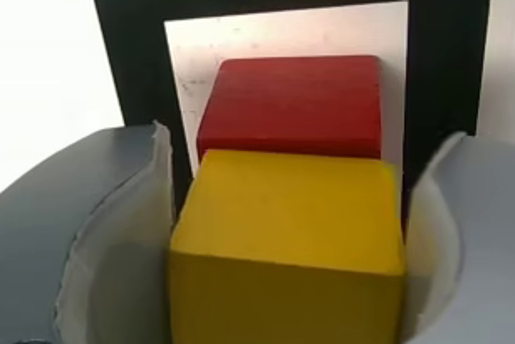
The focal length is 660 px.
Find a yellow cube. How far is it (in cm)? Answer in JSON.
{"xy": [287, 269], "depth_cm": 10.9}
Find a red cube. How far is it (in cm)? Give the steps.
Position in the image: (296, 106)
Edges: (205, 107), (381, 107)
Apparent size = 381 - 205 = 176 px
Real size ≈ 4.0 cm
Distance from the camera = focal length * real size / apparent size = 660 * 4.0 / 176 = 15.0 cm
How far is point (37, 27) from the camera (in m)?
0.184
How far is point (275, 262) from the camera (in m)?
0.109
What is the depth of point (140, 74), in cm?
18.6
